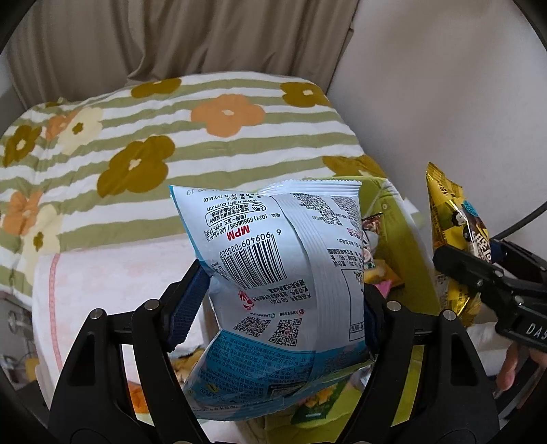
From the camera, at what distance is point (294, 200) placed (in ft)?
0.304

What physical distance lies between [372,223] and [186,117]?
76.1 cm

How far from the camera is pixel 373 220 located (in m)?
0.278

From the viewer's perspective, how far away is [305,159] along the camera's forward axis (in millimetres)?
687

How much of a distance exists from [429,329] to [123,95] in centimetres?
121.2

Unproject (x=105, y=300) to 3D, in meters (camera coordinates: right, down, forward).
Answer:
(-0.263, 0.142, 0.226)

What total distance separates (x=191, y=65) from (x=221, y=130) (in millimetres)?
691

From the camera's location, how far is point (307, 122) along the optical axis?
0.803m

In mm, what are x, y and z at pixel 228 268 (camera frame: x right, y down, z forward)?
(-19, 24, 83)

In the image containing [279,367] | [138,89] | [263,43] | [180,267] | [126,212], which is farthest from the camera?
[263,43]

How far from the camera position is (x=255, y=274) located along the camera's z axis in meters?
0.079

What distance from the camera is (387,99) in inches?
30.15

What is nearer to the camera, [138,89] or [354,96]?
[138,89]

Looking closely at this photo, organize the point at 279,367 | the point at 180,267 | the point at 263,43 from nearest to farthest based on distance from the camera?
1. the point at 279,367
2. the point at 180,267
3. the point at 263,43

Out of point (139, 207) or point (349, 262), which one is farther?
point (139, 207)

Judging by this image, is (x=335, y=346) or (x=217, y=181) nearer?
(x=335, y=346)

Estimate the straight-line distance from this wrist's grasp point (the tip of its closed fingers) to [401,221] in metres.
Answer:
0.200

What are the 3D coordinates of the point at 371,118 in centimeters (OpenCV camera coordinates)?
(48.3, -45.6, 89.1)

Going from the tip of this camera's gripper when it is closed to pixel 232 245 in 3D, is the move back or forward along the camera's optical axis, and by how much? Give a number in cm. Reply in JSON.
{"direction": "back", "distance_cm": 5.0}

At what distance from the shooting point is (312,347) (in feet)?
0.215

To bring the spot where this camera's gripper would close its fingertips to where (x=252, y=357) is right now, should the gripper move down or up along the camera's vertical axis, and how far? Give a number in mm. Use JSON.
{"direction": "down", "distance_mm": 24}

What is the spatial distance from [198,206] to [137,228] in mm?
503

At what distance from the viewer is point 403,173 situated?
77.6cm

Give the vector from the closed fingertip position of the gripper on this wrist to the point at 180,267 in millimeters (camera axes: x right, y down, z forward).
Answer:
(-140, 52, 154)

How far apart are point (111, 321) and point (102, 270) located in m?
0.286

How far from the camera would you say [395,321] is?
6.4 centimetres

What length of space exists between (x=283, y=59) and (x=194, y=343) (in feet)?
4.494
